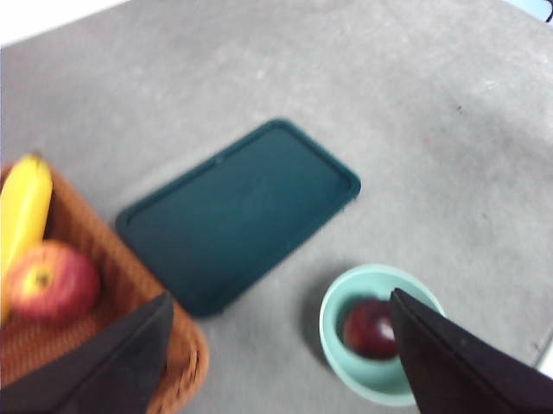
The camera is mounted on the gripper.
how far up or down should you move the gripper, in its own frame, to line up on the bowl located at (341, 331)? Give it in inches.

It's 7.3 inches down in the gripper's frame.

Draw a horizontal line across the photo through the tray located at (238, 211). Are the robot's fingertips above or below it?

The robot's fingertips appear below the tray located at (238, 211) in the photo.

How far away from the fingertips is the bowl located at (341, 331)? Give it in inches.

11.6 inches.

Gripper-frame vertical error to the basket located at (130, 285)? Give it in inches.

The gripper should go 4.5 inches down.

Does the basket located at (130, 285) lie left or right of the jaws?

Should be left.

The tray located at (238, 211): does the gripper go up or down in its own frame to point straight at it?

Go down.

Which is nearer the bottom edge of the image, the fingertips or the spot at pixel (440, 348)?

The spot at pixel (440, 348) is nearer the bottom of the image than the fingertips.

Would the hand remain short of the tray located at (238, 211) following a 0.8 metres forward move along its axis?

No

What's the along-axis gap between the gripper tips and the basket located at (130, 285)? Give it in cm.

I'd say 19.4 centimetres.

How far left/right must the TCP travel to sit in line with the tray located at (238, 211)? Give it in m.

About 0.054 metres left, I think.

